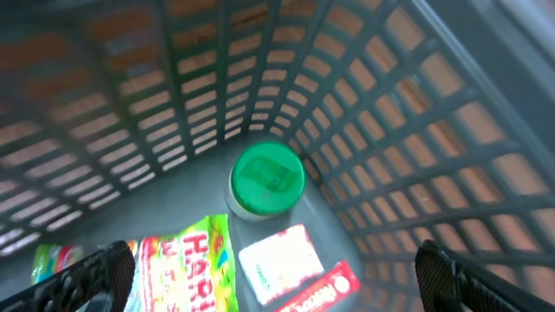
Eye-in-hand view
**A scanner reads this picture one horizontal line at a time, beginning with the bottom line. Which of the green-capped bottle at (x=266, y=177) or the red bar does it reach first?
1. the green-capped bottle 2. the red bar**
2.

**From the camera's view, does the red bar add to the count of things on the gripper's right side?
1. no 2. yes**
2.

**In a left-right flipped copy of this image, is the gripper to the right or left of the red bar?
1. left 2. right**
2.

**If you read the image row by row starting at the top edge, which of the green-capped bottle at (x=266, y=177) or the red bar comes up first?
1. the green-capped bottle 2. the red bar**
1.

